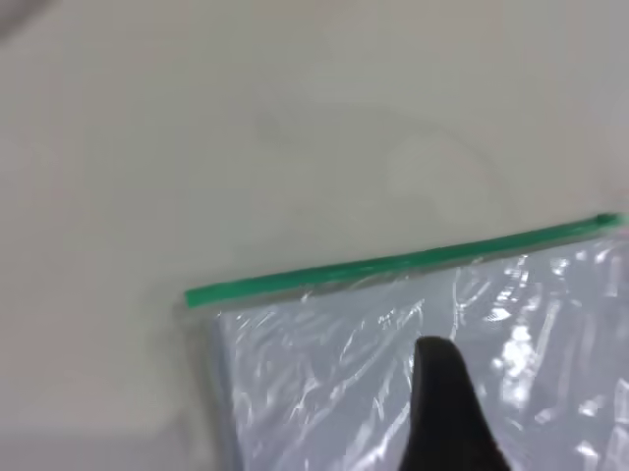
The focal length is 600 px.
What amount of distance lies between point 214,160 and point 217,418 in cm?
13.5

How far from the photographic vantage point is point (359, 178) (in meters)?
0.35

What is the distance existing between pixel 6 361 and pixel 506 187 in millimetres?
296

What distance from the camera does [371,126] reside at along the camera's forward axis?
0.36 m

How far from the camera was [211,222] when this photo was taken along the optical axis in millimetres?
318

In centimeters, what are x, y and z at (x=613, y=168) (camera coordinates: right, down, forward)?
(19.8, -5.1, 41.2)

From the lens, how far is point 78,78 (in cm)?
30.1

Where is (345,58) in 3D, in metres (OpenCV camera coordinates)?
(0.014, -0.108, 0.354)

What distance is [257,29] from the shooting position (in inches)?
13.28

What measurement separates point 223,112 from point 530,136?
0.655 ft

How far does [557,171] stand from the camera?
0.40 m

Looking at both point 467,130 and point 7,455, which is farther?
point 467,130

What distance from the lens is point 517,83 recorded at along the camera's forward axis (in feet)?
1.29

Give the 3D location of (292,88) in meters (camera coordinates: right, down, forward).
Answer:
(-0.016, -0.087, 0.341)

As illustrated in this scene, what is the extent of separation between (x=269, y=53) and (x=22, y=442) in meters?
0.23

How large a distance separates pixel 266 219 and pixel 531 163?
18.1cm

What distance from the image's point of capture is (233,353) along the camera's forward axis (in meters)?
0.32

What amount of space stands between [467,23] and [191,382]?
27.4cm

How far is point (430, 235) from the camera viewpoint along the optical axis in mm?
363
